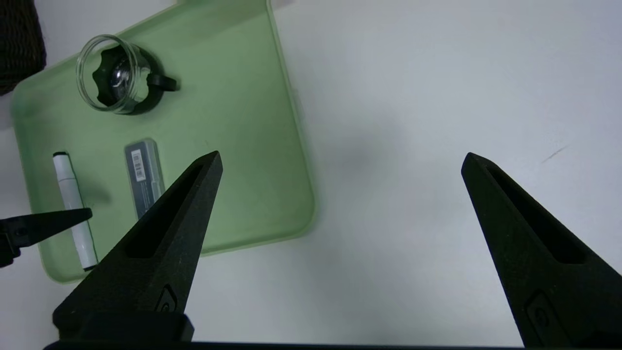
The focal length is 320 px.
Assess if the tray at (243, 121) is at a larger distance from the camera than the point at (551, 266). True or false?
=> true
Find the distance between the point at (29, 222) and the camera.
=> about 279 millimeters
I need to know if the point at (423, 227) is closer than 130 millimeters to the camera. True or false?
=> false
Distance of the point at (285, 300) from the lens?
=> about 322 millimeters
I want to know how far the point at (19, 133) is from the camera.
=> about 418 millimeters
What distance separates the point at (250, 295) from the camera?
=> about 333 millimeters
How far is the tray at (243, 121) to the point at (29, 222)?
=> about 212 millimeters
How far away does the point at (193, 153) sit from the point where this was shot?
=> about 347 millimeters
